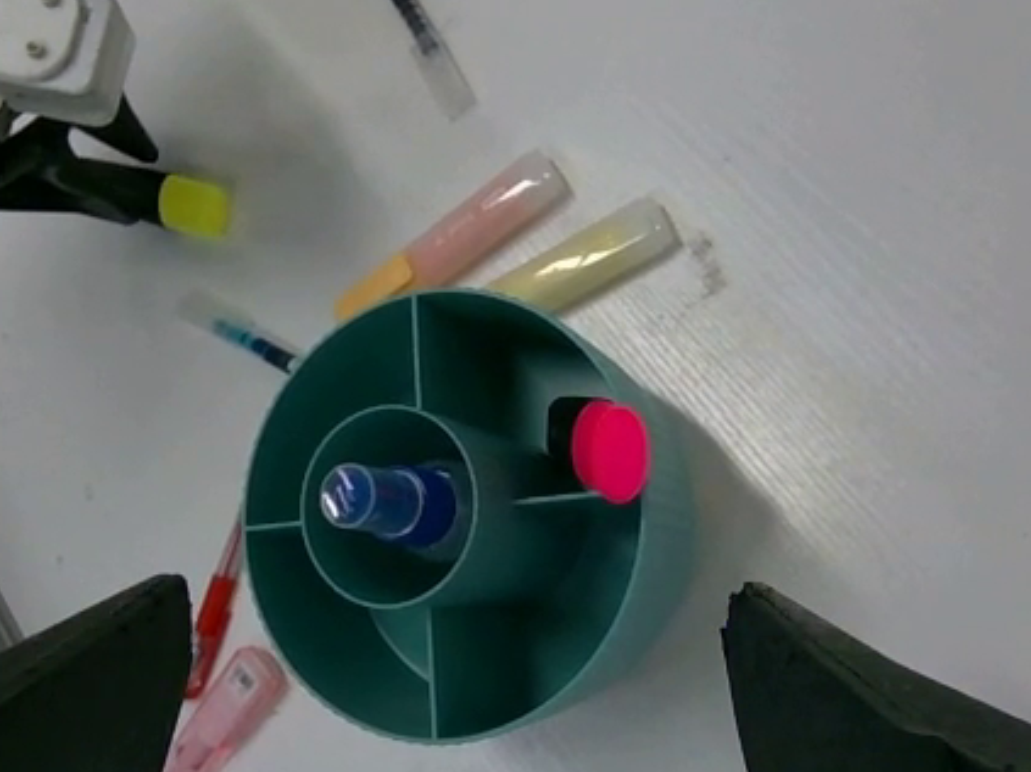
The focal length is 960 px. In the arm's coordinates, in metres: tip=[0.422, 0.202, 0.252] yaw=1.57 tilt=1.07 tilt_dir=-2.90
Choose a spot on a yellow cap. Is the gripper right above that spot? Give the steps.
Yellow cap: at (191, 205)
Going straight down, the gripper lands at: (730, 610)
Offset right in the picture ~ -0.254 m
Offset up in the picture ~ 0.199 m
Picture right, in the arm's axes = (cos(yaw), sin(yaw)) = (cos(1.57), sin(1.57)) = (0.001, 1.000)
Picture up, in the arm's axes = (-sin(yaw), cos(yaw)) = (-1.000, 0.001)
Move = offset right * picture right + offset up * picture up = -0.254 * (0.001, 1.000) + 0.199 * (-1.000, 0.001) = (-0.199, -0.254) m
Goal = tip + move = (0.422, 0.202) + (-0.199, -0.254) = (0.223, -0.052) m
Length of the move = sqrt((-0.199)**2 + (-0.254)**2) = 0.323 m
Lined up (within 0.02 m)? 0.323 >= 0.02, so no
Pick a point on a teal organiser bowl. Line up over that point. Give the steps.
Teal organiser bowl: at (435, 653)
Going straight down, the gripper lands at: (730, 610)
Offset right in the picture ~ -0.077 m
Offset up in the picture ~ -0.014 m
Picture right, in the arm's axes = (cos(yaw), sin(yaw)) = (cos(1.57), sin(1.57)) = (0.001, 1.000)
Picture up, in the arm's axes = (-sin(yaw), cos(yaw)) = (-1.000, 0.001)
Move = offset right * picture right + offset up * picture up = -0.077 * (0.001, 1.000) + (-0.014) * (-1.000, 0.001) = (0.014, -0.077) m
Goal = tip + move = (0.422, 0.202) + (0.014, -0.077) = (0.436, 0.125) m
Length of the move = sqrt(0.014**2 + (-0.077)**2) = 0.078 m
Lined up to begin with (within 0.02 m)? 0.078 >= 0.02, so no
